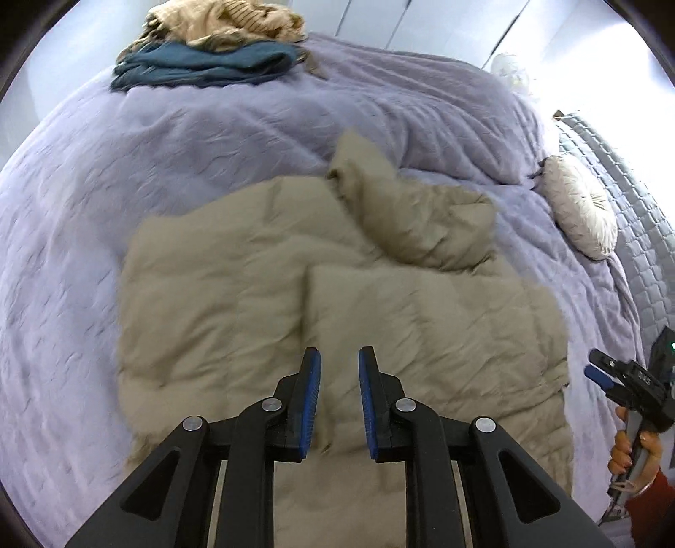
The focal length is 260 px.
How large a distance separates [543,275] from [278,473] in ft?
1.813

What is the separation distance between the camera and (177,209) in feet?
0.607

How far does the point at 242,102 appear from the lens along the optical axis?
9.03 inches

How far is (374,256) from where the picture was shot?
0.240 meters

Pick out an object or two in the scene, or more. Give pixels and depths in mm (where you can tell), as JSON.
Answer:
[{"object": "grey quilted headboard", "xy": [641, 202]}, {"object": "lilac blanket", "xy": [168, 160], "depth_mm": 173}, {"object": "beige quilted jacket", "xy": [252, 295], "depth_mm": 173}, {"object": "round pleated cushion", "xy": [580, 207]}, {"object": "sleeve", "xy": [414, 219], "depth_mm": 245}]

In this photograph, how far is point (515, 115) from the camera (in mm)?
464

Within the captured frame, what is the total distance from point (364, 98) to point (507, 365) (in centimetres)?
40.1

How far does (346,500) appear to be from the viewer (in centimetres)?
14.4

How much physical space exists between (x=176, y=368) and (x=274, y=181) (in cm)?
17.0

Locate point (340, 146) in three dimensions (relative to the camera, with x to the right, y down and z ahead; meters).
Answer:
(0.000, -0.144, 0.239)

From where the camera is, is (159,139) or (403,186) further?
(403,186)

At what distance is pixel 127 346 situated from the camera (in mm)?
130

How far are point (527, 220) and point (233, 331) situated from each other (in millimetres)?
610

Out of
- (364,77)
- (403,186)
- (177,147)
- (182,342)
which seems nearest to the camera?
(182,342)

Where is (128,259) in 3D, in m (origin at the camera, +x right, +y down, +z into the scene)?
(-0.157, -0.021, 0.147)

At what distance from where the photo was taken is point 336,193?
0.750ft

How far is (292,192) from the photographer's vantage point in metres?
0.210

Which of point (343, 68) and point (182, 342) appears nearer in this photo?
point (182, 342)
